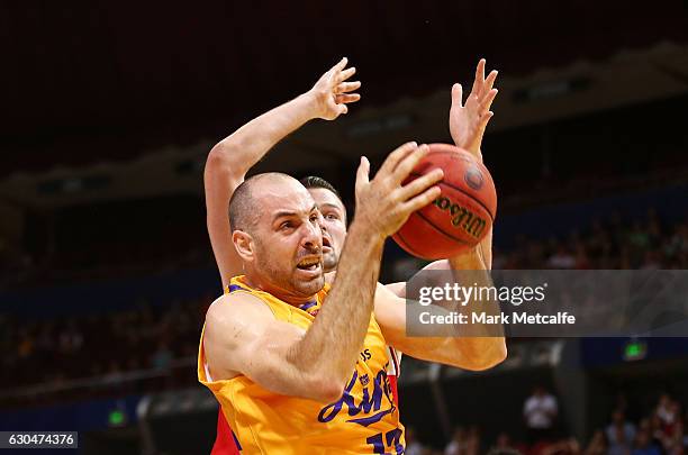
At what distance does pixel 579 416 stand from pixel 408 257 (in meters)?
5.31

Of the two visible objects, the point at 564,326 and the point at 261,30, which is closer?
the point at 564,326

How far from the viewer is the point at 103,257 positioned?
2512 centimetres

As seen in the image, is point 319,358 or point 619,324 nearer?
point 319,358

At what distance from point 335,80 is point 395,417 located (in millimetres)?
1757

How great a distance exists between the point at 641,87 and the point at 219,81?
836cm

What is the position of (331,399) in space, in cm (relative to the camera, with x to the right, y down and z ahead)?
(-4, 55, 343)

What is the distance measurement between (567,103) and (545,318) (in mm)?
7081

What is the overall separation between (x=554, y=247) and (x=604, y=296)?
4106 mm

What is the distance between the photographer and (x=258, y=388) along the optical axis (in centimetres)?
374

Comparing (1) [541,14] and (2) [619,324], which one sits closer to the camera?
(2) [619,324]

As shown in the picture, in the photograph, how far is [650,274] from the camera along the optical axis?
1298cm

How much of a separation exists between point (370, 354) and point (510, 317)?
943 cm

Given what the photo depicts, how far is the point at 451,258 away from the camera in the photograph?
12.8 feet

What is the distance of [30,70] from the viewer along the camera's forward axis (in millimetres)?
22516

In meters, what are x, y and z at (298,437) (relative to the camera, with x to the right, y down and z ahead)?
(-0.16, 0.73, 3.74)

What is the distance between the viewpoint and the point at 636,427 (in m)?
14.1

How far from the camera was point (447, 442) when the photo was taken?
15961mm

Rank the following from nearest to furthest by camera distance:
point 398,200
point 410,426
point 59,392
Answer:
point 398,200 → point 410,426 → point 59,392

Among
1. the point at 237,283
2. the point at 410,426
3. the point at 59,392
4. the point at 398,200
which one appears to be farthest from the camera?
the point at 59,392

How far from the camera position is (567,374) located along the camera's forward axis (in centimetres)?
1509

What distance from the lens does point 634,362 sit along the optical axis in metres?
14.9

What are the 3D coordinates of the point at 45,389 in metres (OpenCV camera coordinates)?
(-5.27, 2.86, 18.97)
